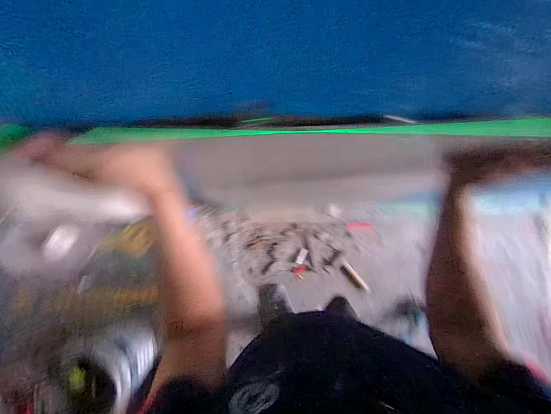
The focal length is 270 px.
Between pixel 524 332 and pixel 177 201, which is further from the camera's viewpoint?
pixel 524 332

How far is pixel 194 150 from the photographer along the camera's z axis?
118.1 centimetres

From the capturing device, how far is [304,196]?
1311mm

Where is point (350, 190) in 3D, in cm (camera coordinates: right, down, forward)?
(36.1, -8.1, 128.3)

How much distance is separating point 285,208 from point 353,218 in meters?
0.341

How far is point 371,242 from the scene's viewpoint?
129.9 centimetres

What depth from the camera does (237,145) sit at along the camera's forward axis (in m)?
1.235

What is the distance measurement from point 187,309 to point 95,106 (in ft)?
1.562

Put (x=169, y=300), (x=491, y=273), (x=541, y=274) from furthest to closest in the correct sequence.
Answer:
(x=491, y=273) > (x=541, y=274) > (x=169, y=300)

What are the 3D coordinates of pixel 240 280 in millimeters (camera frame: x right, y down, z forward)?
(-172, 360, 1310)

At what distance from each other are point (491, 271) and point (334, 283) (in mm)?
841

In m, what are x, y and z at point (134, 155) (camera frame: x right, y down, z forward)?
(-0.157, -0.058, 0.296)

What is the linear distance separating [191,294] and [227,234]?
0.959 metres

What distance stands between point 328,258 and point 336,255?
0.046 metres

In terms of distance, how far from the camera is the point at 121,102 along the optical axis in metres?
0.581

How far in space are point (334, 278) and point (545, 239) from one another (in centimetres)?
99.9

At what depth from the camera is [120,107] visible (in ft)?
1.916

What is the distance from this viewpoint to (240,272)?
1.313 meters

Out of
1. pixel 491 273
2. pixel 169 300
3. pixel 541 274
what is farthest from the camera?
pixel 491 273

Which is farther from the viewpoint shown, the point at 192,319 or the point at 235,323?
the point at 235,323

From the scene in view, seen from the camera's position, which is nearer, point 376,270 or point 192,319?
point 192,319

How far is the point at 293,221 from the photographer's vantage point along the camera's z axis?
1334 millimetres

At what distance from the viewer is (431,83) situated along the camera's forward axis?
570 mm
